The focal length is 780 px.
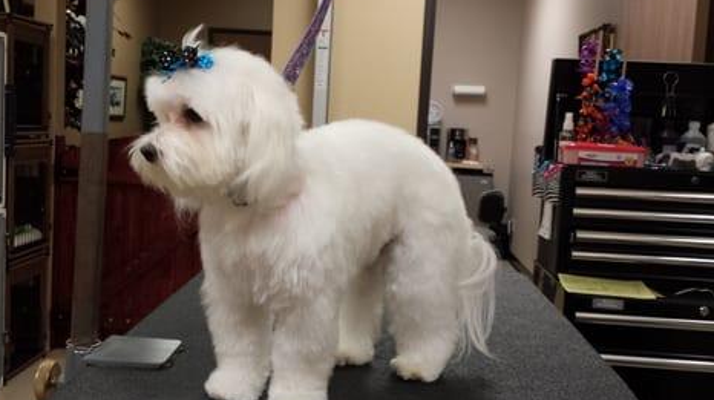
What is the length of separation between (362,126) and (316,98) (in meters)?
2.12

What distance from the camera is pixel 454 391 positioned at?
1.42m

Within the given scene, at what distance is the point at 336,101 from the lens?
359 centimetres

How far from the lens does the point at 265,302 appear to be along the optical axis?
1.21 m

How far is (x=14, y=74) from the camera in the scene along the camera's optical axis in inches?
139

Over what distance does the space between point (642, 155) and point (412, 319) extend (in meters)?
1.63

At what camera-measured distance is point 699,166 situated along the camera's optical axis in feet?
8.92

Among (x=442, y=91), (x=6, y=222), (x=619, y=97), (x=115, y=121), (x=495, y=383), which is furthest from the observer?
(x=442, y=91)

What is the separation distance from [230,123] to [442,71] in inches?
282

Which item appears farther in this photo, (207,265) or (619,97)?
(619,97)

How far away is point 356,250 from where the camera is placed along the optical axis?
128 cm

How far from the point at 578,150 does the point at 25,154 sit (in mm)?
2464

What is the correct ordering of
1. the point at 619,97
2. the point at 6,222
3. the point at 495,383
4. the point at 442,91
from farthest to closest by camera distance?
the point at 442,91
the point at 6,222
the point at 619,97
the point at 495,383

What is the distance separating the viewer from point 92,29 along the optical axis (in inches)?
46.1

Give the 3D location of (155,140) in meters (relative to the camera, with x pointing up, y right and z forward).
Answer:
(0.08, -0.28, 1.08)

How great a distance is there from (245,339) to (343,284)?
186 mm

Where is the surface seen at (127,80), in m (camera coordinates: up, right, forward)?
(1.00, -1.91, 6.39)

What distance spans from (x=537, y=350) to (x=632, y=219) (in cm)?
110

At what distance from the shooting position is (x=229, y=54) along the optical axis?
1143 millimetres

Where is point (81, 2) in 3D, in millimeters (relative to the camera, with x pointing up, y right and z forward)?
(1067, -1484, 4133)

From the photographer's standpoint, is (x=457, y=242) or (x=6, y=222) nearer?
(x=457, y=242)

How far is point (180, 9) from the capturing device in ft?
24.1
